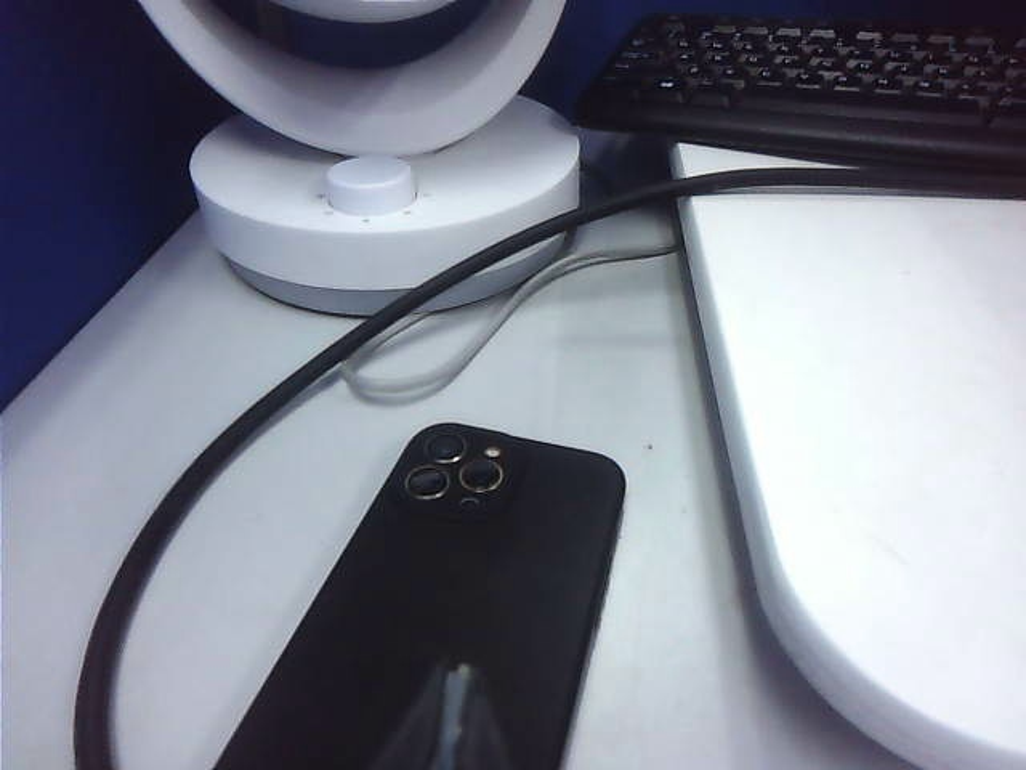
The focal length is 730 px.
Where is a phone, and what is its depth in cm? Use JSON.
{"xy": [436, 656], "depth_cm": 19.3}
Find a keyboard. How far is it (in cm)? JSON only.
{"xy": [845, 92], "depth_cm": 37.7}
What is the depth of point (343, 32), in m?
0.352
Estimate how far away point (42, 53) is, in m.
0.300
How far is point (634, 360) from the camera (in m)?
0.313
